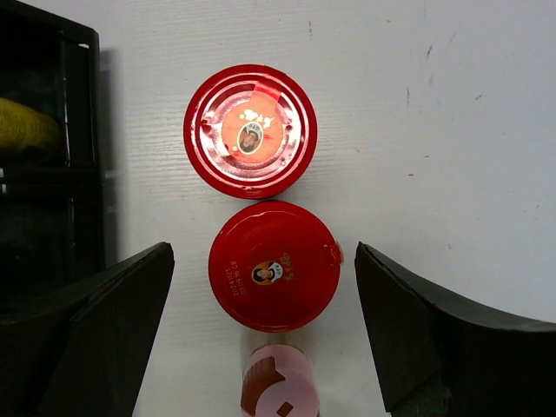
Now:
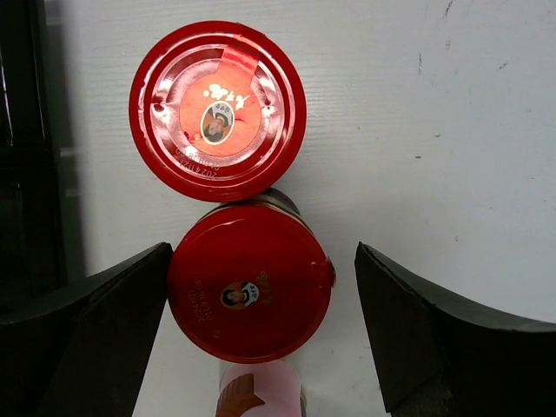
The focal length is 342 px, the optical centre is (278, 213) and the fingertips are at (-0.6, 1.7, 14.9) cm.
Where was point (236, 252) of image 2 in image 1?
[264, 237]
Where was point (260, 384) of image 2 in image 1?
[280, 363]
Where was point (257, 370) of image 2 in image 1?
[277, 354]
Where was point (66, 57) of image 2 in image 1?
[111, 96]
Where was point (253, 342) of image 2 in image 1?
[277, 313]
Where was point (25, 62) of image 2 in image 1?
[82, 100]
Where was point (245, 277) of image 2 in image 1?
[271, 258]
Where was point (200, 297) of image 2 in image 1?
[235, 275]
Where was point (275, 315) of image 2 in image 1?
[295, 289]
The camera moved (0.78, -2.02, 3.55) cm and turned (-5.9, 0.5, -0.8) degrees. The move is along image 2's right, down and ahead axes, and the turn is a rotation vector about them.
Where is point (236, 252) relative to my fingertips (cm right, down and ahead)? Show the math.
In image 1: (264, 237)
Lens distortion: small
Without the rotation = (264, 237) rotated by (5.9, -0.5, 0.8) degrees = (261, 202)
Shift in y = 202 − 252 = -50 px
Pixels from centre = 202 − 213 = -11 px
Depth = (focal length × move down − pixels from centre × move ahead) ÷ shift = (342 × (-2.02) − (-11) × 3.55) ÷ (-50) = (-690.84 − (-39.05)) ÷ (-50) = -651.79 ÷ (-50) = 13.0 cm
Right of the camera = (x − centre x) × depth ÷ focal length = (236 − 278) × 13.0 ÷ 342 = -1.6 cm
Down from the camera = (y − centre y) × depth ÷ focal length = (252 − 213) × 13.0 ÷ 342 = 1.5 cm
From the fingertips = (right, down, depth) − fingertips = (-1.6, 1.5, 13.0) − (-0.6, 1.7, 14.9) = (-1.0, -0.2, -1.9) cm
Is that point where the fingertips would close? maybe
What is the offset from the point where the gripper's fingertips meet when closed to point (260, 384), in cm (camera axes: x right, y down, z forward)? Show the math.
In image 1: (280, 363)
Lens distortion: small
Without the rotation = (280, 363) rotated by (5.9, -0.5, 0.8) degrees = (275, 323)
Shift in y = 323 − 384 = -61 px
Pixels from centre = 323 − 213 = 110 px
Depth = (focal length × move down − pixels from centre × move ahead) ÷ shift = (342 × (-2.02) − 110 × 3.55) ÷ (-61) = (-690.84 − 390.5) ÷ (-61) = -1081.34 ÷ (-61) = 17.7 cm
Right of the camera = (x − centre x) × depth ÷ focal length = (260 − 278) × 17.7 ÷ 342 = -0.9 cm
Down from the camera = (y − centre y) × depth ÷ focal length = (384 − 213) × 17.7 ÷ 342 = 8.8 cm
From the fingertips = (right, down, depth) − fingertips = (-0.9, 8.8, 17.7) − (-0.6, 1.7, 14.9) = (-0.3, 7.1, 2.8) cm
Is that point where the fingertips would close? no
